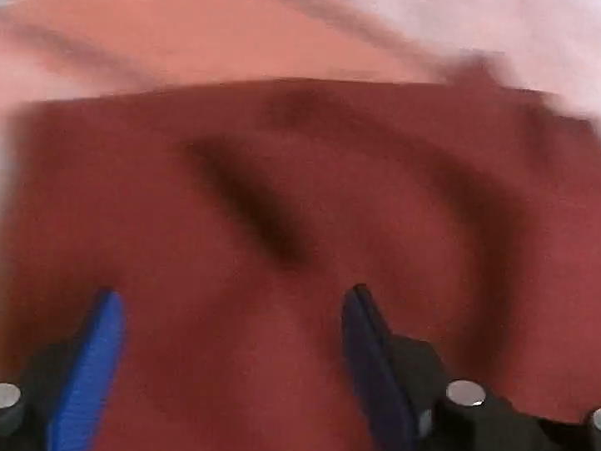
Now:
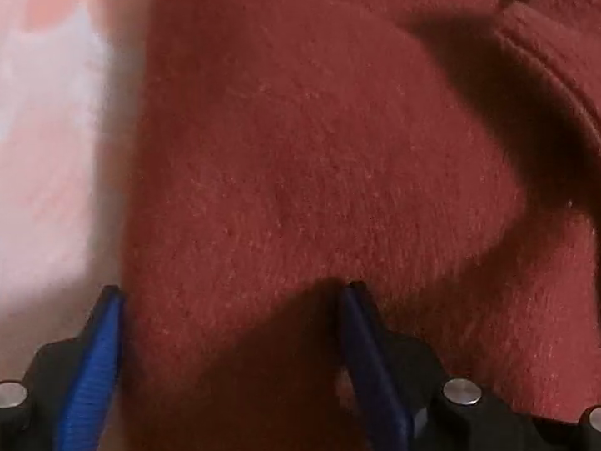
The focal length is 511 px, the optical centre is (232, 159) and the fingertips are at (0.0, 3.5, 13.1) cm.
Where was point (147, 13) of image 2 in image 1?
[30, 146]
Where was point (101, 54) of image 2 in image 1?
out of view
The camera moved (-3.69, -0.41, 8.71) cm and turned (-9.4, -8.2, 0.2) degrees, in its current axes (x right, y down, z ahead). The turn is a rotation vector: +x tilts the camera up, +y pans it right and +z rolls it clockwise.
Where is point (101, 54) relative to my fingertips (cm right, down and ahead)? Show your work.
Match in image 1: out of view, so can't triangulate
Depth ≈ 14.5 cm
Right of the camera ≈ -3.9 cm
Down from the camera ≈ -3.1 cm
Offset = (right, down, depth) - fingertips = (-3.9, -3.1, 14.5) - (0.0, 3.5, 13.1) = (-3.9, -6.6, 1.4) cm
If I closed now, would that point be between the fingertips? no
